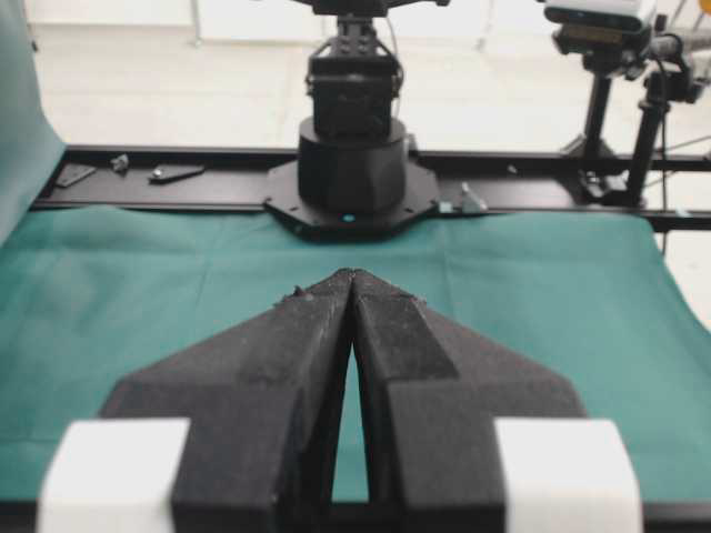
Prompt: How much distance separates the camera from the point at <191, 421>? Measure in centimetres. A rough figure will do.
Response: 6 centimetres

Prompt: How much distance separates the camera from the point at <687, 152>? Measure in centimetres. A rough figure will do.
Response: 97 centimetres

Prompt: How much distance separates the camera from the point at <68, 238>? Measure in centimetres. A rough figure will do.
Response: 63 centimetres

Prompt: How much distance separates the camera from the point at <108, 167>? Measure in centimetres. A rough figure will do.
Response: 77 centimetres

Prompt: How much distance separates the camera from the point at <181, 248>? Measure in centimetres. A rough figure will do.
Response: 63 centimetres

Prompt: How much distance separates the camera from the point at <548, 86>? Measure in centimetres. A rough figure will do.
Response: 324 centimetres

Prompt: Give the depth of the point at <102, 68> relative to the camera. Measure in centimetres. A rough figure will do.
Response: 305 centimetres

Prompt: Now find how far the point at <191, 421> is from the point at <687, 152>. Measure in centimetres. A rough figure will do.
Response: 104 centimetres

